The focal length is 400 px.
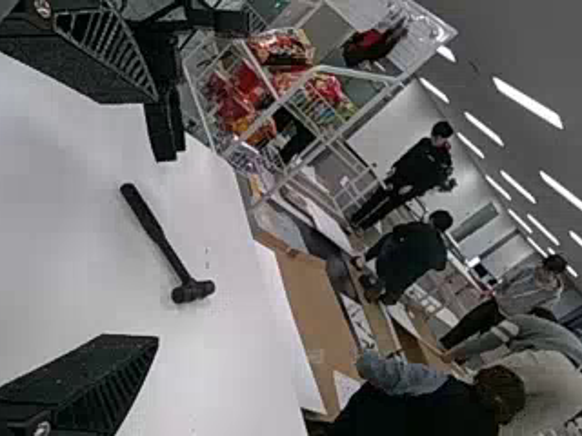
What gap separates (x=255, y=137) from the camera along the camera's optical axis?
1.475 m

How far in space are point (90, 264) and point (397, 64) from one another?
1131 millimetres

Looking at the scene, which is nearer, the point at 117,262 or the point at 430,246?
the point at 117,262

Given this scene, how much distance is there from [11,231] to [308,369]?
5.823 feet

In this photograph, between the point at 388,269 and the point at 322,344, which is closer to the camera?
the point at 322,344

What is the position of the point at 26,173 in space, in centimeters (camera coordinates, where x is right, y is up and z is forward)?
(-31.5, 5.3, 47.8)

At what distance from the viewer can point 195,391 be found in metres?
0.451

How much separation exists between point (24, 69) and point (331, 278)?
2.792 meters

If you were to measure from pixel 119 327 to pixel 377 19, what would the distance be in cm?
133.6

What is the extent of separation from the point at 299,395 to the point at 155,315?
4.874 ft

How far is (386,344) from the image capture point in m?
3.140

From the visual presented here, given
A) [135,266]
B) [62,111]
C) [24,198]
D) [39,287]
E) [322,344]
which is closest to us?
[39,287]

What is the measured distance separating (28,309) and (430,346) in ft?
13.585

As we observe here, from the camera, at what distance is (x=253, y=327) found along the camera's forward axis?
619mm

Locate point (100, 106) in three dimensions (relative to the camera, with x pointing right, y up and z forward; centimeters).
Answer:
(-34.2, 20.2, 71.9)

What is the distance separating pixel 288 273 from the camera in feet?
8.432

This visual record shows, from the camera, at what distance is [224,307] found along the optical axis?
59.9cm

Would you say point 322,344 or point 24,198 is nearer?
point 24,198

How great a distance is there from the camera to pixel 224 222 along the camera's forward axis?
2.572ft

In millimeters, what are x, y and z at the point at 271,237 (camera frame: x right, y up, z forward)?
(-126, -130, 2695)

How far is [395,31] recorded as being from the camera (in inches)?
49.97

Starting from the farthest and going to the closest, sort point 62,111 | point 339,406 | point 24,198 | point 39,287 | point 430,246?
point 430,246 → point 339,406 → point 62,111 → point 24,198 → point 39,287

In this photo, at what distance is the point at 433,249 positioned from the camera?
133.43 inches
